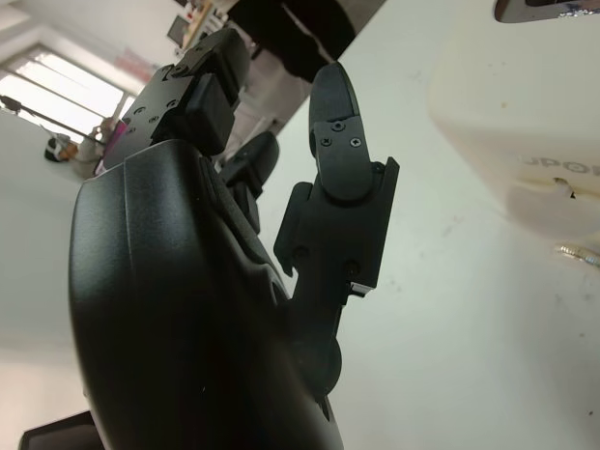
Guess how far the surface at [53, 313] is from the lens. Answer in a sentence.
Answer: The depth is 125.4 cm.
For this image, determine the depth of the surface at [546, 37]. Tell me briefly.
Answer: Looks like 8.1 cm.
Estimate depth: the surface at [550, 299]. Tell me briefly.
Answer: Depth: 16.9 cm.
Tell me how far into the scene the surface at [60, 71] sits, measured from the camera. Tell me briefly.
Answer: Roughly 226.6 cm from the viewpoint.
